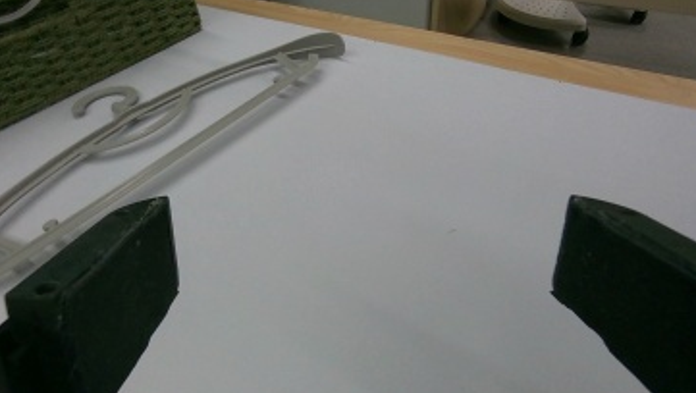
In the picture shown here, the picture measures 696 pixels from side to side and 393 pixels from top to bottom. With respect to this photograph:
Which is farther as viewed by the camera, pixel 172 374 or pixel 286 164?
pixel 286 164

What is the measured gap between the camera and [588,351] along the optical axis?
21.4 centimetres

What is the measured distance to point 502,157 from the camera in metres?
0.32

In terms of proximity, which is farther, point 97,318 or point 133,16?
point 133,16

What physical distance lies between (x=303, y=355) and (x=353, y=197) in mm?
118

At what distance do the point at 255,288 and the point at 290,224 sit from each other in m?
0.05

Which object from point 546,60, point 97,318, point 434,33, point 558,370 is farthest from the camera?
point 434,33

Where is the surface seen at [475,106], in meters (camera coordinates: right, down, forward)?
(0.111, -0.079, 0.371)

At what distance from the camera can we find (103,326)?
6.4 centimetres

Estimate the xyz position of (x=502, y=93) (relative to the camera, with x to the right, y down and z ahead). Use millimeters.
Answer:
(139, -94, 384)

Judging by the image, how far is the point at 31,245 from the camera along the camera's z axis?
26.2 cm

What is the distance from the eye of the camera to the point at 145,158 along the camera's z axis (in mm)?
344

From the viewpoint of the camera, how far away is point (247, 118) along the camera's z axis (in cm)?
37.9

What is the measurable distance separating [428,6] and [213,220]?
4.590ft

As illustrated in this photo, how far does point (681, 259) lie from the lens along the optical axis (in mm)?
69

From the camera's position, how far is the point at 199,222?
28.9cm

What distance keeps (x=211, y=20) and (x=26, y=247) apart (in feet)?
1.33

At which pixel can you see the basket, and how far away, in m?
(64, 22), 0.400 m
